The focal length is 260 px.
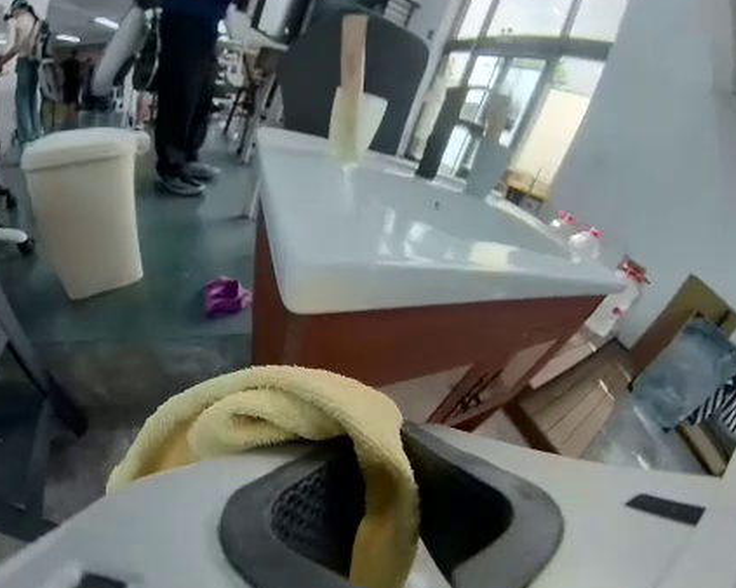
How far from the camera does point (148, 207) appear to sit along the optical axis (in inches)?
38.78

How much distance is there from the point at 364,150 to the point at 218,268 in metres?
0.671

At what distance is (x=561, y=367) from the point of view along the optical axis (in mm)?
1110

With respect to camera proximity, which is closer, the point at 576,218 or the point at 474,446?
the point at 474,446

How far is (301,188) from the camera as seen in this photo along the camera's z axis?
189 millimetres

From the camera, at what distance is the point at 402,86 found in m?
0.655

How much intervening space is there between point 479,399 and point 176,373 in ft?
2.343

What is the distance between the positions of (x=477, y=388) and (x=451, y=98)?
1.634 feet

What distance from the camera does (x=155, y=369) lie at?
0.559 metres

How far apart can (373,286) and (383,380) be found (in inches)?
5.43

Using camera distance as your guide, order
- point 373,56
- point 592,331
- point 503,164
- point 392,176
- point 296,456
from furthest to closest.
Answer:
point 592,331, point 373,56, point 503,164, point 392,176, point 296,456

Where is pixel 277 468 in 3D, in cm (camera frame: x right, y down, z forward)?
(-2.5, 4.9, 6.4)

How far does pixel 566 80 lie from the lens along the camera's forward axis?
2267 millimetres

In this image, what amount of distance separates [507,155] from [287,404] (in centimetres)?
59.4

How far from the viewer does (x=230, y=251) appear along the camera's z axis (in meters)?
0.922

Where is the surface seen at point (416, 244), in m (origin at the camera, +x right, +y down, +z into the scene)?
(0.031, -0.032, 0.164)

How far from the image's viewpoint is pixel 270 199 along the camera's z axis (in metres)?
0.159

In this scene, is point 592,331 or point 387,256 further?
point 592,331

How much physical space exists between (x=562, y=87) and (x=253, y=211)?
12.748ft

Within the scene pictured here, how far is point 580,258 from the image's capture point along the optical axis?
1.311 ft

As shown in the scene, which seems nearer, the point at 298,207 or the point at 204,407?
the point at 204,407

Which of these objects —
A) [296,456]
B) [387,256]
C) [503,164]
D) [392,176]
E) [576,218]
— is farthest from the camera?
[576,218]

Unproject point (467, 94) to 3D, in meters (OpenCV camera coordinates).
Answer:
(0.172, -0.352, 0.382)
